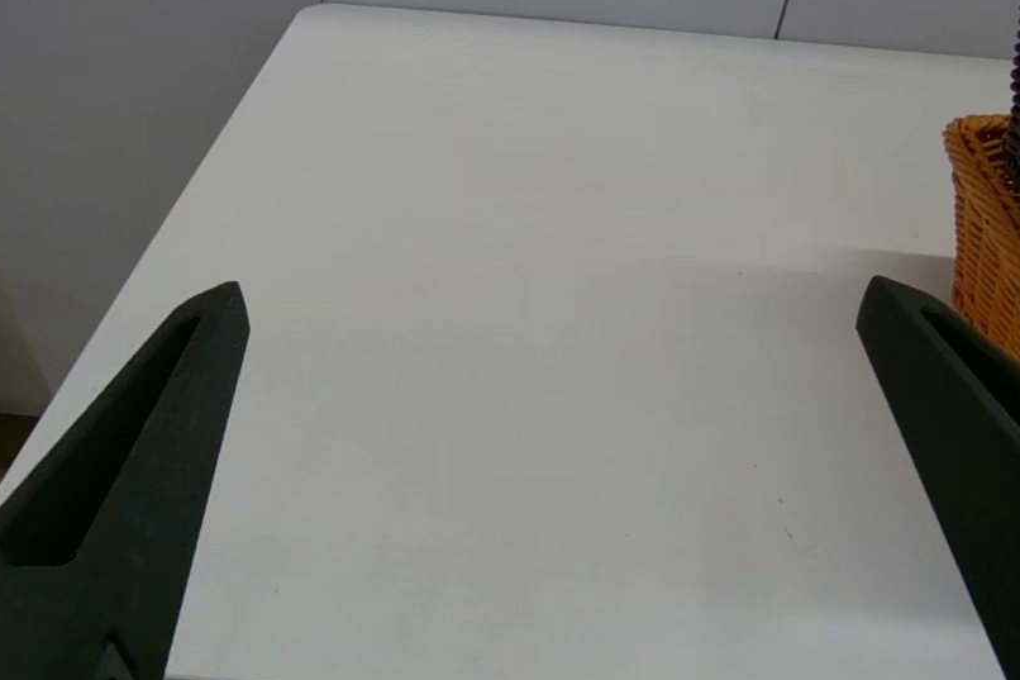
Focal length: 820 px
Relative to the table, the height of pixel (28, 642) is 21.8 cm.
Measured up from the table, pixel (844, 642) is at 0.0 cm.
